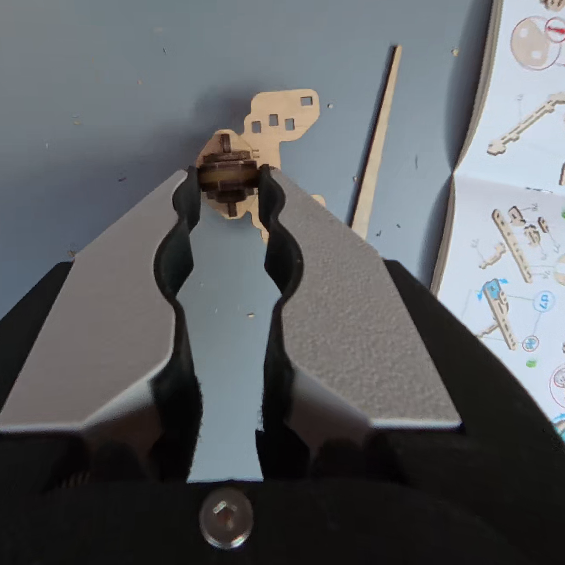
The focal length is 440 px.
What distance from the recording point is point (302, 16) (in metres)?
0.17

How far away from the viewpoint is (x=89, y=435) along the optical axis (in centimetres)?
6.5

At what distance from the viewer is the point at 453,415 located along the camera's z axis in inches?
2.85

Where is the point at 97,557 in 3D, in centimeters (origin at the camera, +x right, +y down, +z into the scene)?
(-2.0, 2.8, 5.1)

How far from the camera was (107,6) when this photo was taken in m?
0.15

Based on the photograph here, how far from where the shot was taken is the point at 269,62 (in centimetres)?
17.2

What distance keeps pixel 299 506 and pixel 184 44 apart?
0.551 feet

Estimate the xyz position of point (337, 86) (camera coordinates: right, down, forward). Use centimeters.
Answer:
(2.3, -8.5, 18.0)

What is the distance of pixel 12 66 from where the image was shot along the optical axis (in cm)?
15.2

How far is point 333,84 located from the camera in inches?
7.07

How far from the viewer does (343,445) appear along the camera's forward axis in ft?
0.22

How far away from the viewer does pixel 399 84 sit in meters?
0.18

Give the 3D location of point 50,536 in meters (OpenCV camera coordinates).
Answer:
(-0.026, 0.027, 0.051)
